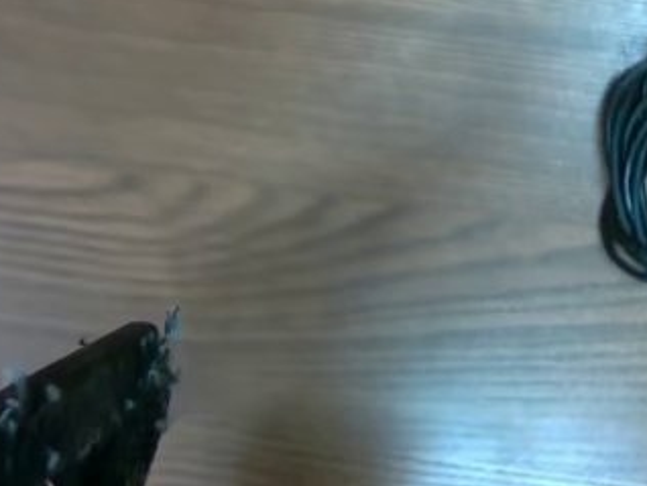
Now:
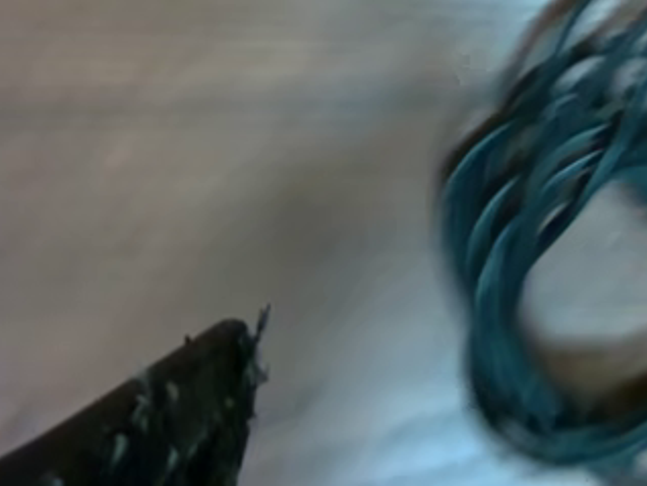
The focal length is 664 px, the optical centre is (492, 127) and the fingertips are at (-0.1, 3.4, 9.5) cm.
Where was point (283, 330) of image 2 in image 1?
[491, 178]
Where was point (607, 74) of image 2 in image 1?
out of view
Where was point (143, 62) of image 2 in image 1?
out of view
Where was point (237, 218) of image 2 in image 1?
[475, 102]
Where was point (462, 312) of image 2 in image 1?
[607, 182]
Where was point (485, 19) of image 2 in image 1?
[645, 1]
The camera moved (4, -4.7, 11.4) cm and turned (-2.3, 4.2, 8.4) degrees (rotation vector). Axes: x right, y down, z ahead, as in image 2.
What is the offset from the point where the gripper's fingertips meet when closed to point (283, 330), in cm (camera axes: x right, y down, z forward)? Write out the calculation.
Same point in image 1: (491, 178)
Lens distortion: small
Without the rotation = (491, 178) rotated by (2.3, -4.2, -8.4) degrees = (448, 155)
Shift in y = 155 - 330 = -175 px
Pixels from centre = 155 - 127 = 28 px
Depth = (focal length * move down - pixels from centre * move ahead) / shift = (664 * (-4.7) - 28 * 11.4) / (-175) = (-3120.8 - 319.2) / (-175) = -3440 / (-175) = 19.7 cm
Right of the camera = (x - centre x) * depth / focal length = (283 - 492) * 19.7 / 664 = -6.2 cm
Down from the camera = (y - centre y) * depth / focal length = (330 - 127) * 19.7 / 664 = 6.0 cm
From the fingertips = (right, down, depth) - fingertips = (-6.2, 6.0, 19.7) - (-0.1, 3.4, 9.5) = (-6.1, 2.6, 10.2) cm
Would the fingertips close on that exact spot? no
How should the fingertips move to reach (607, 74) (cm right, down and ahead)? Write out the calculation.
Same point in image 1: out of view, so can't triangulate
Depth: about 19.1 cm
Right of the camera = (x - centre x) * depth / focal length = (607 - 492) * 19.1 / 664 = 3.3 cm
Down from the camera = (y - centre y) * depth / focal length = (74 - 127) * 19.1 / 664 = -1.5 cm
From the fingertips = (right, down, depth) - fingertips = (3.3, -1.5, 19.1) - (-0.1, 3.4, 9.5) = (3.4, -4.9, 9.6) cm
Would the fingertips close on that exact spot? no
